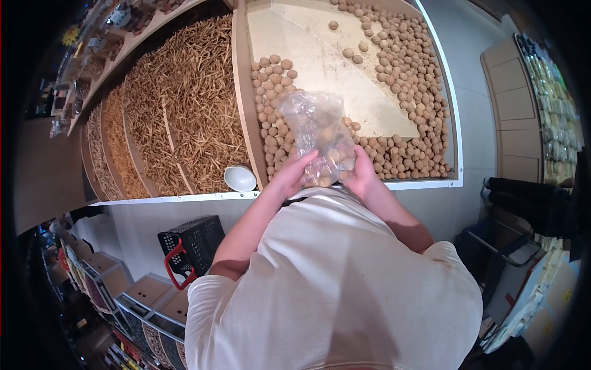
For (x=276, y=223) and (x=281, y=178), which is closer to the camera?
(x=276, y=223)

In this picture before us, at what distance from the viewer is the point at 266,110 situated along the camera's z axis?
1.796 feet

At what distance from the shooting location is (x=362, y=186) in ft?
1.383

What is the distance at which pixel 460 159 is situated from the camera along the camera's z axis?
0.495 metres

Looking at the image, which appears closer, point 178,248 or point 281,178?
point 281,178

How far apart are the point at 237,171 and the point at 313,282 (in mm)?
452

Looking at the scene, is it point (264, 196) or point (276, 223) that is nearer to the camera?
point (276, 223)

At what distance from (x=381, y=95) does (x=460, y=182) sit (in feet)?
1.390

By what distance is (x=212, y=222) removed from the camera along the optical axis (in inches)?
56.59

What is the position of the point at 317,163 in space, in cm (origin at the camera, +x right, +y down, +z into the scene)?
(3.8, -7.5, 46.9)

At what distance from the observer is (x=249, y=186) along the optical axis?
61.9 centimetres

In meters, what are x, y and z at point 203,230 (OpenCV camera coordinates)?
(-0.755, 0.280, 1.274)

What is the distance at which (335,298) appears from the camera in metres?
0.209

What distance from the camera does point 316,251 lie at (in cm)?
28.1

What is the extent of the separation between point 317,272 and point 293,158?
308 millimetres

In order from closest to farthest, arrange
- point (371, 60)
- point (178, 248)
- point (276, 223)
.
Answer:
point (276, 223) < point (371, 60) < point (178, 248)

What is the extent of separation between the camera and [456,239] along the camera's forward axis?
1233mm

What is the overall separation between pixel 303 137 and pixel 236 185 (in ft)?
0.925

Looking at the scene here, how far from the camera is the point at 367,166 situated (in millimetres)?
420

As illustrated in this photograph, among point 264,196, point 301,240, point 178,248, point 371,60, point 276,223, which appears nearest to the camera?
point 301,240

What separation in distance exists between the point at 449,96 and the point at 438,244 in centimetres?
56.9

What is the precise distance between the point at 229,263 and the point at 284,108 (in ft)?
1.448

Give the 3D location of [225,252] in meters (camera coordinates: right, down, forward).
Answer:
(-0.176, 0.135, 0.392)
